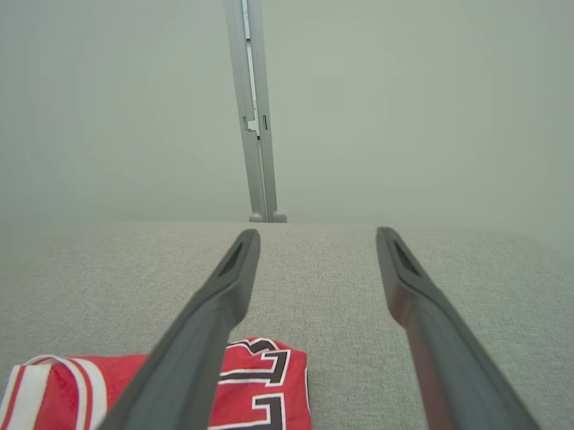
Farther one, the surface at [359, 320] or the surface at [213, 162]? the surface at [213, 162]
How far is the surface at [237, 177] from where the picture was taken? 801 millimetres
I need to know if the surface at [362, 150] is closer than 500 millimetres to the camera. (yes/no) no
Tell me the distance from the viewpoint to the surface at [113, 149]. 813 millimetres
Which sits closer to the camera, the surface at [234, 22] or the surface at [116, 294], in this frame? the surface at [116, 294]
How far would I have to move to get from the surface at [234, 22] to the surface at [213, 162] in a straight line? 328 millimetres
